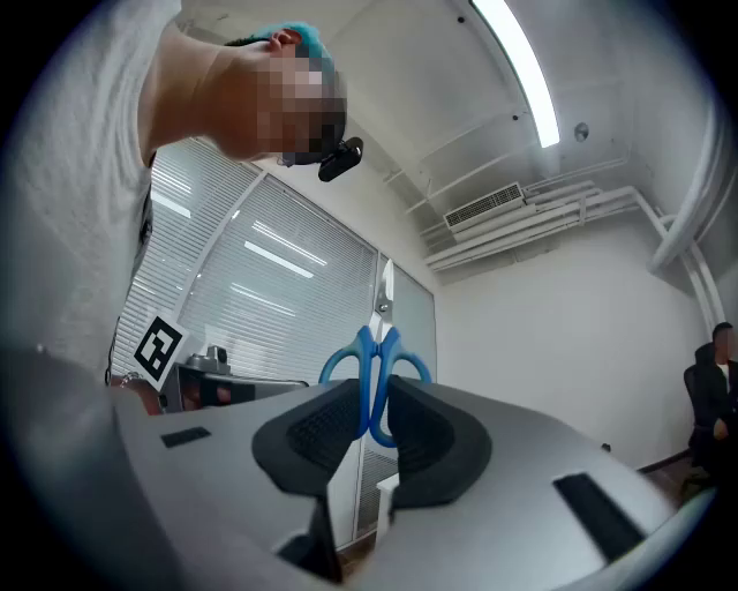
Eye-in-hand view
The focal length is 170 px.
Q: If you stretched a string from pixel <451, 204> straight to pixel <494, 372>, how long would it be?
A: 206.4 centimeters
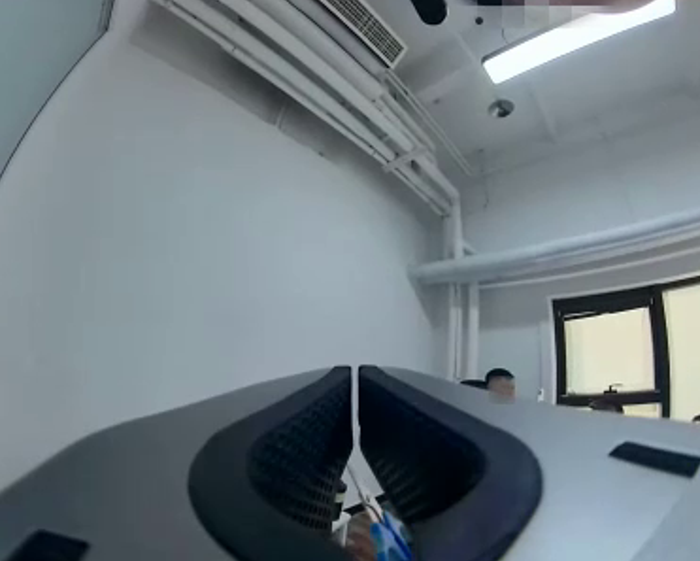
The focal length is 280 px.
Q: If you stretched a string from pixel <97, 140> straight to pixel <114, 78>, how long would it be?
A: 38.1 centimeters
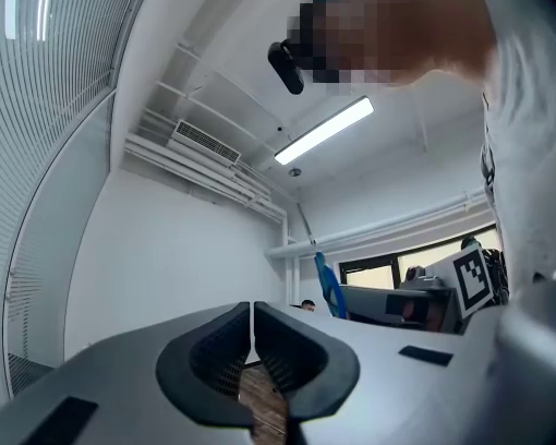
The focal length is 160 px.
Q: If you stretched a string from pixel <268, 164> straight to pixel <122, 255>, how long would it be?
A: 233.2 centimeters
